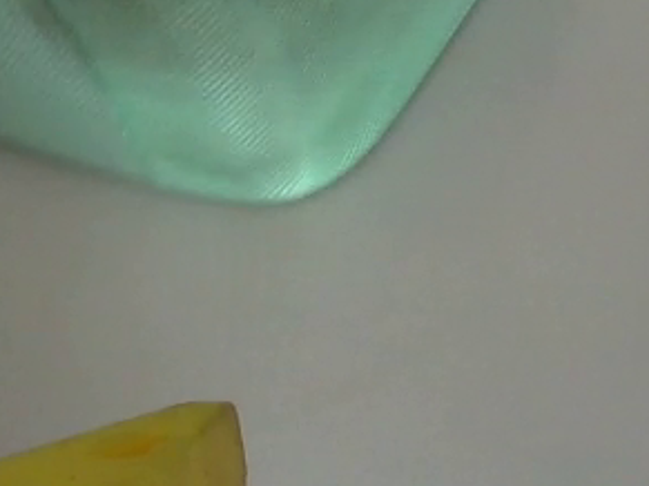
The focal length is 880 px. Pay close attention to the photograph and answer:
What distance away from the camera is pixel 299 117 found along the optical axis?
0.20 m

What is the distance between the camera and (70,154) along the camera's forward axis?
24.5cm

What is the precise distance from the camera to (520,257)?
0.20 meters

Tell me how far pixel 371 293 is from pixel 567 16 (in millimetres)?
104

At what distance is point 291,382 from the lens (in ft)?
0.65

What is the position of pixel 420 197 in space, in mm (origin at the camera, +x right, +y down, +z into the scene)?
(24, -11, 219)

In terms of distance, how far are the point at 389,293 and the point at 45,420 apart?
0.08m

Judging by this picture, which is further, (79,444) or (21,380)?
(21,380)

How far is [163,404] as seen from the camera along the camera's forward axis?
203mm

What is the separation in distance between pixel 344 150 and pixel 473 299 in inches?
1.95

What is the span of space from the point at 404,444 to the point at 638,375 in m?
0.05

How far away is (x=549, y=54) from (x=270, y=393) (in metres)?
0.12

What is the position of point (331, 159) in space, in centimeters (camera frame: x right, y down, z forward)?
(0.2, -2.1, 21.7)

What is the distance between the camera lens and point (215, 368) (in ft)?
0.67

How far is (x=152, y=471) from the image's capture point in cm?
8.1

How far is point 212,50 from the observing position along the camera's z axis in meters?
0.18

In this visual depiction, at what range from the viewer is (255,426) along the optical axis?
19.5 cm

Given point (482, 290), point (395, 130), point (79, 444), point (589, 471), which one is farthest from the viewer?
point (395, 130)

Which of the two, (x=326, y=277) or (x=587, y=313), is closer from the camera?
(x=587, y=313)

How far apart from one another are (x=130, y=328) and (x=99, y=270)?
0.02 meters

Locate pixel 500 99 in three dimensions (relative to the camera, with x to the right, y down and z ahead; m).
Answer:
(0.047, -0.039, 0.232)

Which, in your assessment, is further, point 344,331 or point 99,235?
point 99,235

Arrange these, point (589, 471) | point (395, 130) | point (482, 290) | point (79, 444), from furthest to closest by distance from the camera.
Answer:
point (395, 130), point (482, 290), point (589, 471), point (79, 444)
